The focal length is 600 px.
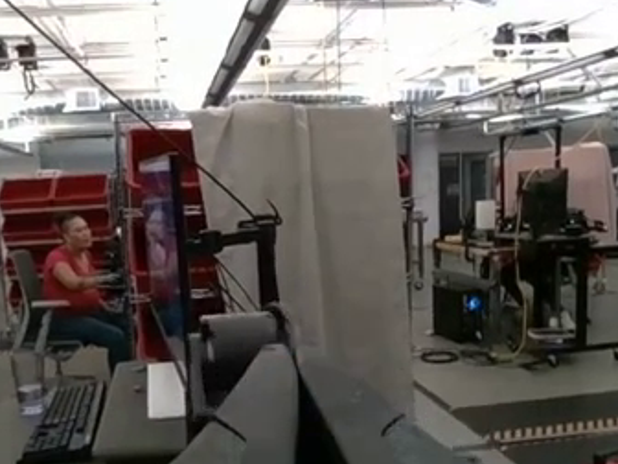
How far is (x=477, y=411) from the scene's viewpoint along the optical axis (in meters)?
3.571

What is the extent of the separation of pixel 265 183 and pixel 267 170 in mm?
55

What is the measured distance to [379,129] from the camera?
2.611 m

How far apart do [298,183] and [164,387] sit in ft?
4.175

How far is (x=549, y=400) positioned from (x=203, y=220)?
257.9 cm

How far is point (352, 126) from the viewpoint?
257.5 cm

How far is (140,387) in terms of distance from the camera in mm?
1358

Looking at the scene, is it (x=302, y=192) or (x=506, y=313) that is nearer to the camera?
(x=302, y=192)

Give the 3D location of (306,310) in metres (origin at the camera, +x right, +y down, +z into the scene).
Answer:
(-0.018, 0.313, 2.383)

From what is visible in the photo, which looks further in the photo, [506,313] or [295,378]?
[506,313]

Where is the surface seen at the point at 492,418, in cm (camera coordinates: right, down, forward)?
(102.2, 106.3, 348.1)

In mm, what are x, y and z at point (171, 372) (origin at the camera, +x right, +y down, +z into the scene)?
(-339, 348, 1424)

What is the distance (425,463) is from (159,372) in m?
1.449

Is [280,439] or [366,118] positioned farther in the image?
[366,118]

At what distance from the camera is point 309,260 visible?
239.4cm

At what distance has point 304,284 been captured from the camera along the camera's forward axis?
7.815ft

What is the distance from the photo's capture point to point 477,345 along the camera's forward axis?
16.112ft

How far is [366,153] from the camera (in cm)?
256.4

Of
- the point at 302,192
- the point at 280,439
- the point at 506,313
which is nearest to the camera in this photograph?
the point at 280,439

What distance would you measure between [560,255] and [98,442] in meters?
4.279

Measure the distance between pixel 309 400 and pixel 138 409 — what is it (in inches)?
48.74

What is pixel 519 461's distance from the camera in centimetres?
295.1

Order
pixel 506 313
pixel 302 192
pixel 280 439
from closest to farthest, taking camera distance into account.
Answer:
pixel 280 439
pixel 302 192
pixel 506 313
